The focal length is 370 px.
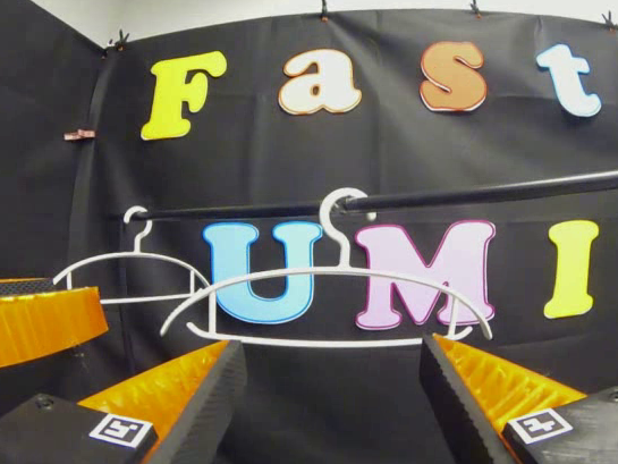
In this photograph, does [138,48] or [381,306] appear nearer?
[381,306]

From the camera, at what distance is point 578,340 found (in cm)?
73.0

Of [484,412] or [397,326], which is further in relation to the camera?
[397,326]

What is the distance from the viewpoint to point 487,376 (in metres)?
0.115

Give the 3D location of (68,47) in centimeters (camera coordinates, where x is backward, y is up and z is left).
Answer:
(-93.1, 70.2, 89.6)

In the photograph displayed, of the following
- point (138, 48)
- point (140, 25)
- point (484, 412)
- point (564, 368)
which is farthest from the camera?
point (140, 25)

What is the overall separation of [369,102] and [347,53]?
199mm

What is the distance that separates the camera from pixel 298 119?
932 mm

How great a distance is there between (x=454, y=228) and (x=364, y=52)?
2.033 ft

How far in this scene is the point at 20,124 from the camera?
79.9 cm

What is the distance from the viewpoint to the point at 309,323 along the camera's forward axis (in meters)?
0.889

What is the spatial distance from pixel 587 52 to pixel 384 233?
967 millimetres

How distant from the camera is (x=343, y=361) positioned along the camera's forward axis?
87.0cm

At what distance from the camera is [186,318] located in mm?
944

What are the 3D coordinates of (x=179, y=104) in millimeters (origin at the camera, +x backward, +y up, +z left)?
(-998, 428, 406)

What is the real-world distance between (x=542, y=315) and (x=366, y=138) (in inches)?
27.60

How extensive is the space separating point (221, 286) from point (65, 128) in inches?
39.59

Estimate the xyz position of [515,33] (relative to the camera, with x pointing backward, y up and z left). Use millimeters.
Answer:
(-830, 677, -649)

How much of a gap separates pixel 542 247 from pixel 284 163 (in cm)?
71.7

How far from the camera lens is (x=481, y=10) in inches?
33.88

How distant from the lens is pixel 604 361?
0.704m

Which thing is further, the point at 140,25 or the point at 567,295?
the point at 140,25

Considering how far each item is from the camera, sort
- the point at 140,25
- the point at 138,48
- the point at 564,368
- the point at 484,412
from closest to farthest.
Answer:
the point at 484,412 < the point at 564,368 < the point at 138,48 < the point at 140,25
